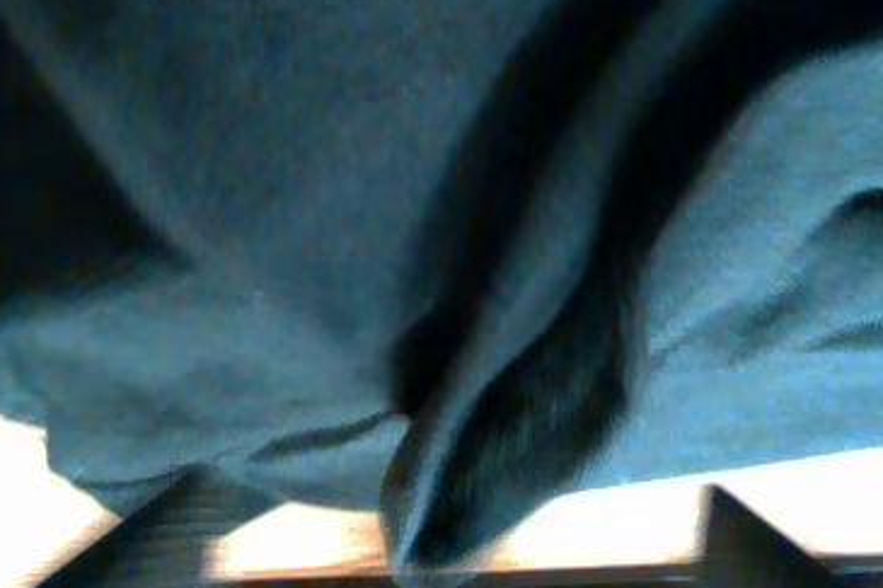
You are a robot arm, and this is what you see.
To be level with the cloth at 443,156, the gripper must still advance 2.3 cm.
